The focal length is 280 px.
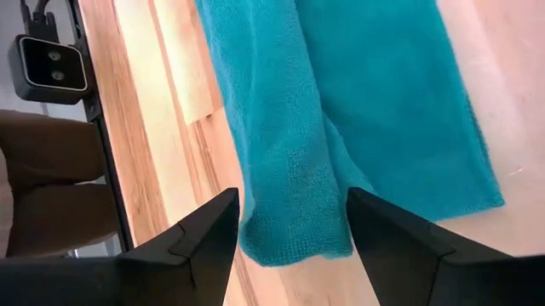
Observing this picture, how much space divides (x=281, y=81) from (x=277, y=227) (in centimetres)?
6.0

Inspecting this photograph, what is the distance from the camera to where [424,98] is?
0.416 feet

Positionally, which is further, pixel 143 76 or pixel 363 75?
pixel 143 76

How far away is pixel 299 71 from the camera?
0.119 m

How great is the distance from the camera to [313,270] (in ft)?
0.522

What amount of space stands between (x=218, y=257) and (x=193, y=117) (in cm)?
14.1

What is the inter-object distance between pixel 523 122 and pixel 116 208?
28.7cm

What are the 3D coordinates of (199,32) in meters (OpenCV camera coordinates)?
(-0.051, -0.085, 0.194)

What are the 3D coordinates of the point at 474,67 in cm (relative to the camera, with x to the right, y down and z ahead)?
(8.7, -3.7, 11.8)

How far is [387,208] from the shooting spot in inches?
3.34

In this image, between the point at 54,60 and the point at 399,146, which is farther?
the point at 54,60

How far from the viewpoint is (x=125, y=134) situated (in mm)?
240

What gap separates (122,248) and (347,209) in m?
0.227

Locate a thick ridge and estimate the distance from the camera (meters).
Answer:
(281, 127), 0.114 meters

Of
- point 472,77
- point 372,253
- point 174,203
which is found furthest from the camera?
point 174,203

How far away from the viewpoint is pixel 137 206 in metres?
0.235

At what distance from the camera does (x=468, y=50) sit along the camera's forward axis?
0.389ft

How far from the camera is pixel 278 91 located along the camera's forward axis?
0.384 ft
